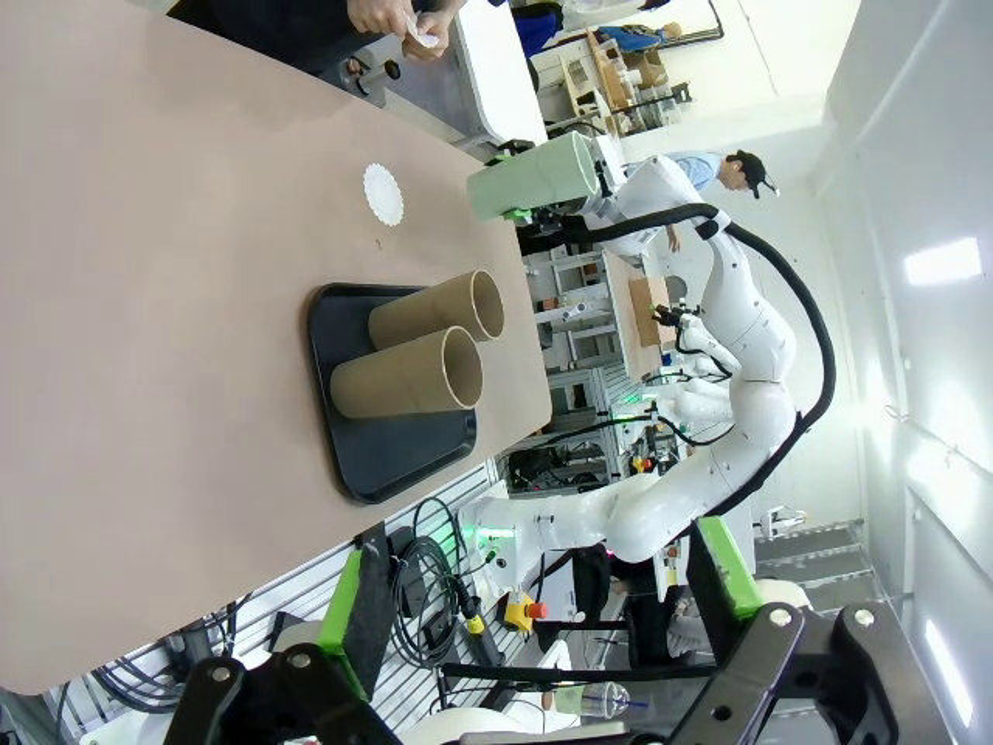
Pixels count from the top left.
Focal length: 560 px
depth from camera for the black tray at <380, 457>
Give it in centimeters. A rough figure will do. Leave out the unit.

68

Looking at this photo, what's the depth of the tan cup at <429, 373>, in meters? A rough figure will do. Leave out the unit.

0.55

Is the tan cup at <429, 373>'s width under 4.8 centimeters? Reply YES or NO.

NO

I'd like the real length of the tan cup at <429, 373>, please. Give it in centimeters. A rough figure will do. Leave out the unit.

17

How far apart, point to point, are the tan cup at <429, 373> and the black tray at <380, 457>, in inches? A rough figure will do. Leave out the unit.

7

